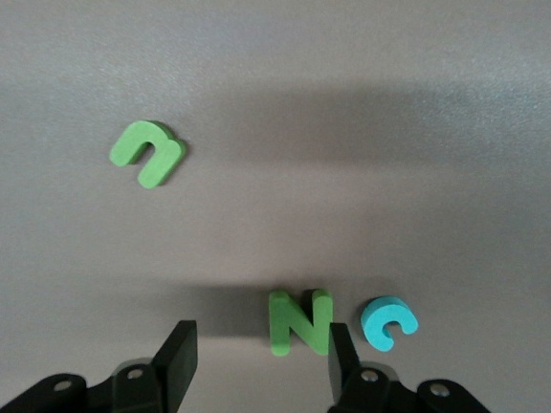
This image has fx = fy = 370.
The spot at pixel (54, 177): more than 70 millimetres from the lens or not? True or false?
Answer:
True
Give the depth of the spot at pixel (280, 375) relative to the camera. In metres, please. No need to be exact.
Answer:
It's about 0.19 metres away.
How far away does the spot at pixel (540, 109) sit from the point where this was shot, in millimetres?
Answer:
Its depth is about 154 millimetres.
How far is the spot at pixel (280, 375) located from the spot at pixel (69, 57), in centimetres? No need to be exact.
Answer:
Around 17 centimetres.
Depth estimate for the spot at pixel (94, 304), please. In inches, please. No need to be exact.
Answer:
7 inches or so.
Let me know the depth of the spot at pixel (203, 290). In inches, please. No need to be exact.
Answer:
Its depth is about 7 inches.
